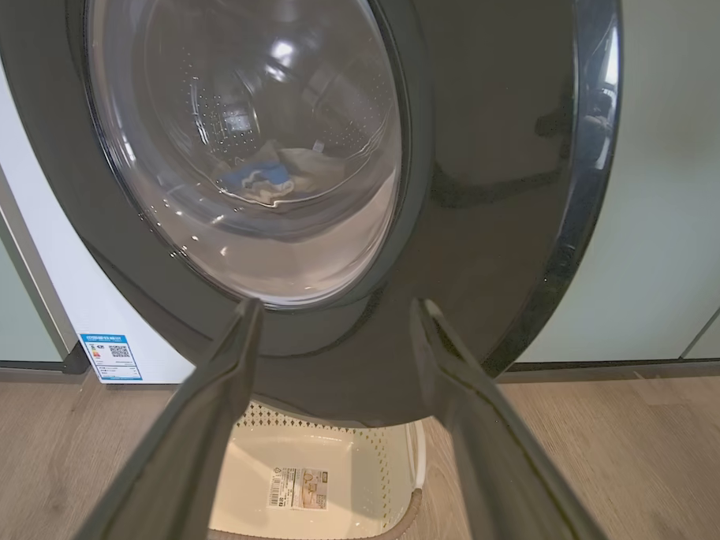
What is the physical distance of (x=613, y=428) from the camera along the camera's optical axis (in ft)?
2.214

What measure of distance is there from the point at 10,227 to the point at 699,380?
1.164 metres

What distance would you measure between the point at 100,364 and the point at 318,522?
15.51 inches

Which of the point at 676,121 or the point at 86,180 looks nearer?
the point at 86,180

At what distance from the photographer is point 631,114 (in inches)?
16.41

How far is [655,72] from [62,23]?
0.555 meters

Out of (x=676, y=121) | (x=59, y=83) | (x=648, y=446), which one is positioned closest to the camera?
(x=59, y=83)

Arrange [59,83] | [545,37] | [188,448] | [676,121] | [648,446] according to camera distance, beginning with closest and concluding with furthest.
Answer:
[188,448] → [545,37] → [59,83] → [676,121] → [648,446]

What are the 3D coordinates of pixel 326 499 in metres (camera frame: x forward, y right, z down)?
(0.530, -0.046, 0.308)

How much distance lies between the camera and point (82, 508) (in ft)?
1.636

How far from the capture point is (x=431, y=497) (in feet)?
1.822

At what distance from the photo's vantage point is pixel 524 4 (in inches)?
5.38

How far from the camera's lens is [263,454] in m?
0.571

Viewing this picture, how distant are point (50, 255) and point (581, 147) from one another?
0.554 m

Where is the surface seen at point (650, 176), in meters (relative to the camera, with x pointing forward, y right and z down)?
(0.468, 0.345, -0.111)

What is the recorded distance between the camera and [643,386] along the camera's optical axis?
0.757 metres

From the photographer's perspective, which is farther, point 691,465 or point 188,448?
point 691,465

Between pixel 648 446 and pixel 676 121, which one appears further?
pixel 648 446

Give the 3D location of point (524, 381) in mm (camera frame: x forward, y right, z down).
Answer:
(735, 299, 205)

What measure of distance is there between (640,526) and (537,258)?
60.4cm

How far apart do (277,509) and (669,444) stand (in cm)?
63.6

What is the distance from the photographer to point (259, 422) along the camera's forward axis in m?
0.590

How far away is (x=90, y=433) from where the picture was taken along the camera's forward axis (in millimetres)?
578
